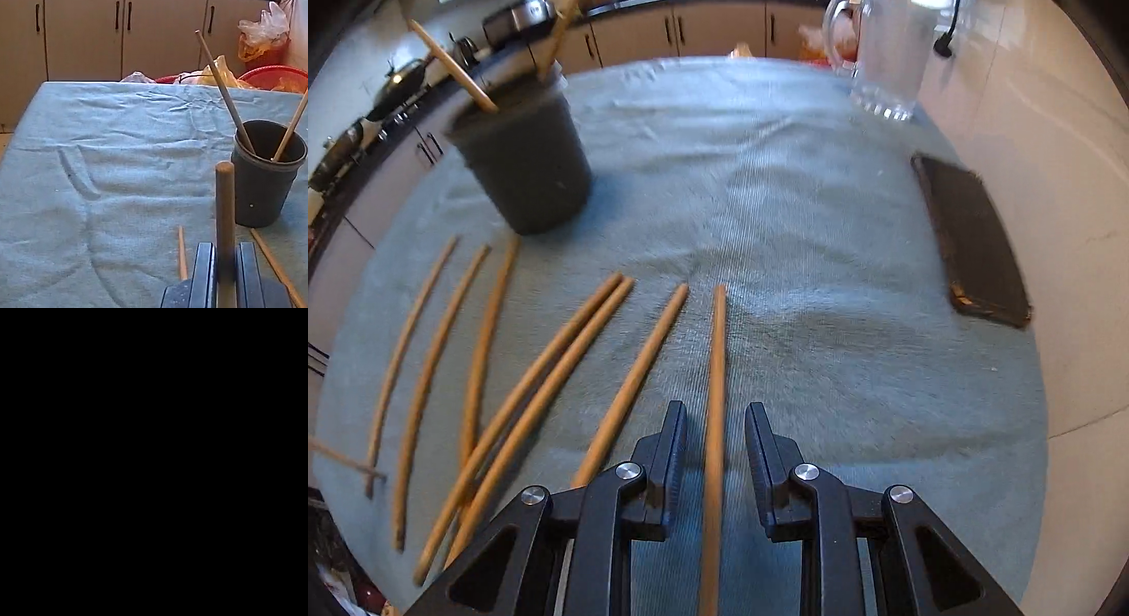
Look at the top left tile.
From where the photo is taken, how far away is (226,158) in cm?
50.3

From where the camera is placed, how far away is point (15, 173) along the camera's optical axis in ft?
1.482

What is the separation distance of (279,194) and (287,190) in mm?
12

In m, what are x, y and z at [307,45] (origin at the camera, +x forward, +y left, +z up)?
(1.201, -0.570, 0.424)

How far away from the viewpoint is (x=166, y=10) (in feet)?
4.856

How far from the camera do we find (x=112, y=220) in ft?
1.301

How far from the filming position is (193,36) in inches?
61.10

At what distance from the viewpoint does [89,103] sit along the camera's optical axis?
0.613 metres

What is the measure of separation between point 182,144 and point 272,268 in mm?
243

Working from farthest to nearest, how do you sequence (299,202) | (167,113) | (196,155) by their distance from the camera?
(167,113)
(196,155)
(299,202)

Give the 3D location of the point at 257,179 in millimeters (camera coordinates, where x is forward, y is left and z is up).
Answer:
(353, -107, -26)

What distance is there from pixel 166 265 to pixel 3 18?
4.984 feet

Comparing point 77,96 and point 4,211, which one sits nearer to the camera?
point 4,211

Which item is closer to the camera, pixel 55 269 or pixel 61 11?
pixel 55 269

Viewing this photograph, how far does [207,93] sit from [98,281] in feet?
1.471

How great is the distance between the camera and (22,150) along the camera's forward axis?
0.492 meters

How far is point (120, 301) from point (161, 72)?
1.450 m

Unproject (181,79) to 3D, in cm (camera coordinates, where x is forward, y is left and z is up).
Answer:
(105.3, -8.1, 22.7)

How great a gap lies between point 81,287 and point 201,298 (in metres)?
0.265

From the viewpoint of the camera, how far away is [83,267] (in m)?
0.342

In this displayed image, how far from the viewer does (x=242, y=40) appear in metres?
1.389

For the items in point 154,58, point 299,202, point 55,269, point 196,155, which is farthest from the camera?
point 154,58

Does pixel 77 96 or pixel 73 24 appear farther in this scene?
pixel 73 24
